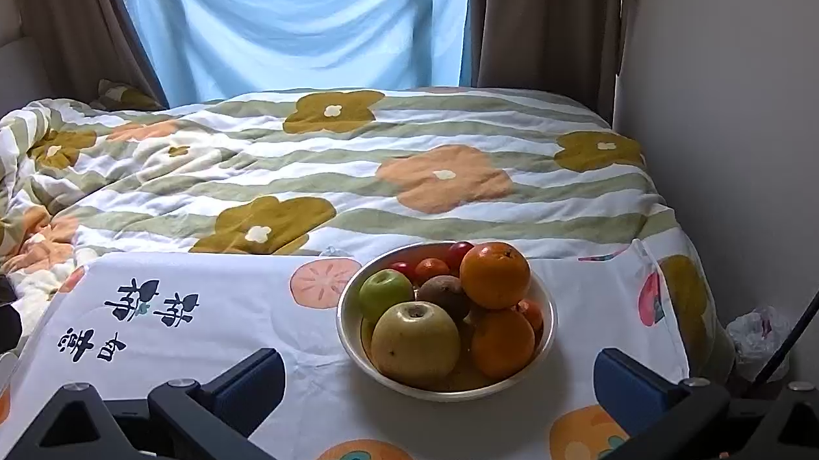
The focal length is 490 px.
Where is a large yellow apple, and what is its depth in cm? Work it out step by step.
Location: (414, 343)
Opposite edges: (375, 327), (459, 358)
Span in the image = √((459 − 375)² + (358 − 327)²) = 90 px
Actual span ≈ 7.2 cm
Depth = focal length × actual span / span in the image = 490 × 7.2 / 90 = 39.2 cm
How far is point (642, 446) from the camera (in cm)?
6.7
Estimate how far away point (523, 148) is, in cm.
115.0
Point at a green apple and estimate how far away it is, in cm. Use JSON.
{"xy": [385, 292], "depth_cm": 42.9}
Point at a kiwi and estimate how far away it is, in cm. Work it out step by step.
Location: (443, 292)
Opposite edges: (425, 282), (470, 308)
Span in the image = √((470 − 425)² + (308 − 282)²) = 52 px
Actual span ≈ 4.5 cm
Depth = focal length × actual span / span in the image = 490 × 4.5 / 52 = 42.4 cm
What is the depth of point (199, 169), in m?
1.092
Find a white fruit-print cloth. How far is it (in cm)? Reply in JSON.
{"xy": [182, 359], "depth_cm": 41.6}
